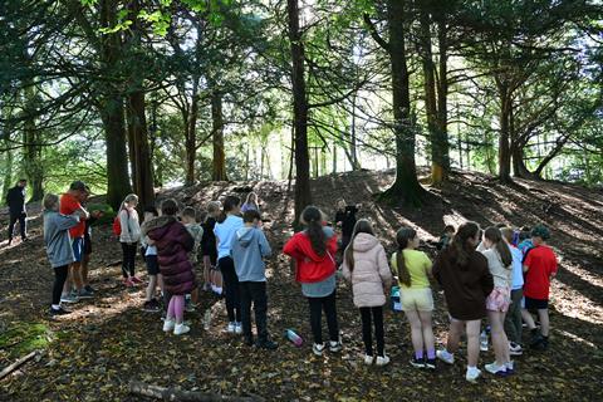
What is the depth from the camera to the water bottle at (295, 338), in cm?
599.6
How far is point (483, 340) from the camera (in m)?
6.332
